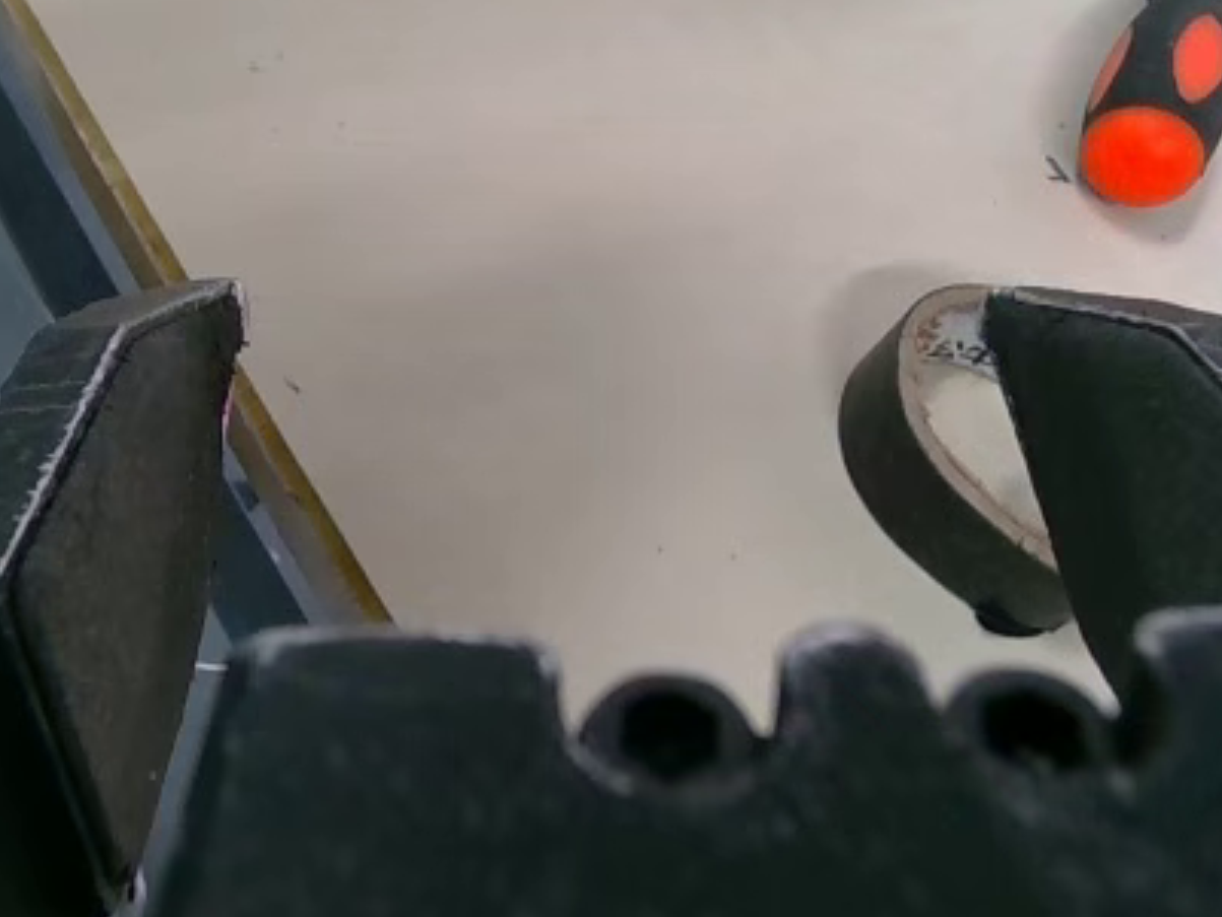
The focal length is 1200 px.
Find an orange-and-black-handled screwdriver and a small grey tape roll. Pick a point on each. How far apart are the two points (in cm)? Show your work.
Orange-and-black-handled screwdriver: at (1165, 92), depth ≈ 23.8 cm
Small grey tape roll: at (921, 492), depth ≈ 17.9 cm
Difference across the image ≈ 9.7 cm
Depth difference = 23.8 - 17.9 = 5.9 cm
Straight-line distance = sqrt(difference across the image^2 + depth difference^2) = sqrt(9.7^2 + 5.9^2) = 11.4 cm
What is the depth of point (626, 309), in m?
0.20
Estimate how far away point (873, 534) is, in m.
0.18
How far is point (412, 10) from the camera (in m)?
0.22
